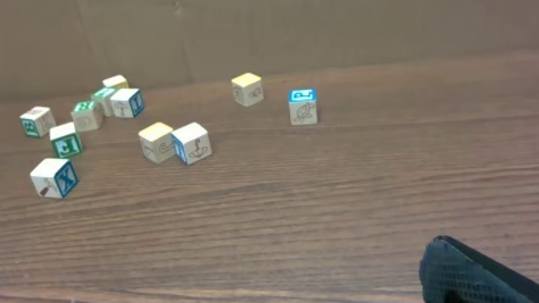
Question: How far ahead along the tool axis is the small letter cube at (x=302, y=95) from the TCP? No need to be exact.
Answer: 15 inches

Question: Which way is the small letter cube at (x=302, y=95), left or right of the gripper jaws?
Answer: Right

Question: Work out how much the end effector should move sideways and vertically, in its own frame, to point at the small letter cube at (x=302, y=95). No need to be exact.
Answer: 4 inches right / 5 inches down

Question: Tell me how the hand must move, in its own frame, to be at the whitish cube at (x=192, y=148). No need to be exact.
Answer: 1 inch left / 6 inches down / 13 inches forward

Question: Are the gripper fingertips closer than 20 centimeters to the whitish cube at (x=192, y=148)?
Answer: No

